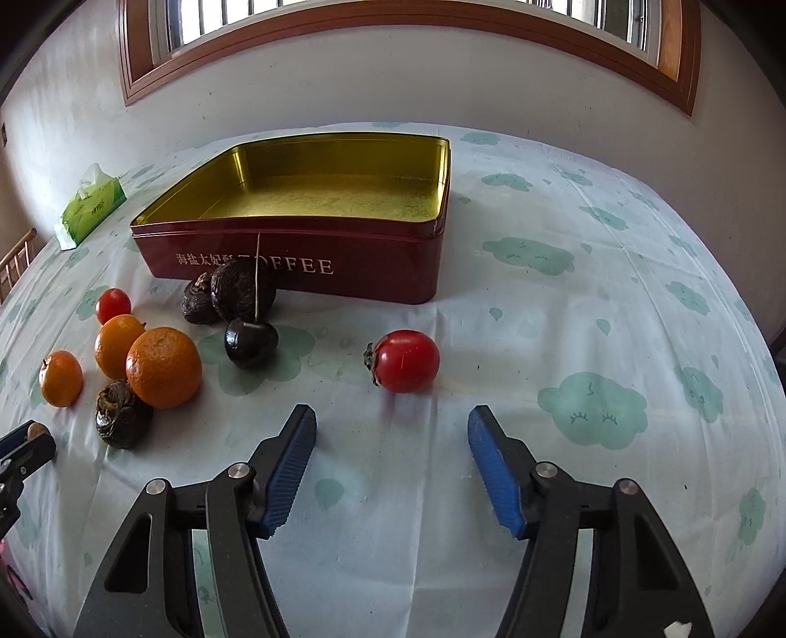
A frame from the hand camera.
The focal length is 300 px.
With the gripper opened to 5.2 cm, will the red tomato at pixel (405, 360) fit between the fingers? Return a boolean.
true
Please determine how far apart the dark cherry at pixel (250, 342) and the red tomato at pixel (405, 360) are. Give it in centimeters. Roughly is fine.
7 cm
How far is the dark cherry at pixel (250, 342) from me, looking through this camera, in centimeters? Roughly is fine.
13 cm
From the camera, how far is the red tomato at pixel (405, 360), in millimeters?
119 mm
